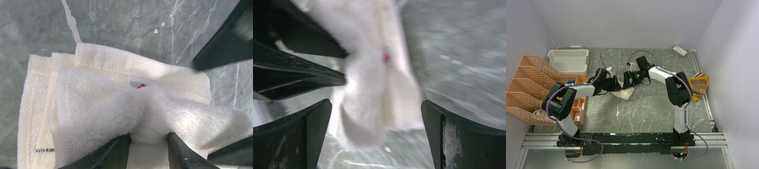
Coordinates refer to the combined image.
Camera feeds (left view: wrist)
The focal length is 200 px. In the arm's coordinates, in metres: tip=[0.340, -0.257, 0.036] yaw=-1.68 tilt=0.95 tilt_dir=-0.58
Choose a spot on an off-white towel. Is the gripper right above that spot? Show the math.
Off-white towel: pixel (94, 107)
Going straight down, the gripper lands at: (146, 135)
Error right in the image ≈ -0.041 m
Error up in the image ≈ 0.023 m
Image right, in the arm's axes = (cos(yaw), sin(yaw)) = (cos(-1.68), sin(-1.68)) = (-0.109, -0.994)
Image up, in the arm's axes = (-sin(yaw), cos(yaw)) = (0.994, -0.109)
Move = error right × image right + error up × image up = -0.041 × (-0.109, -0.994) + 0.023 × (0.994, -0.109) = (0.027, 0.038) m
Goal = tip + move = (0.340, -0.257) + (0.027, 0.038) = (0.367, -0.219) m
Length of the move = √(0.027² + 0.038²) = 0.047 m
Lined up (within 0.02 m)? 0.047 ≥ 0.02, so no
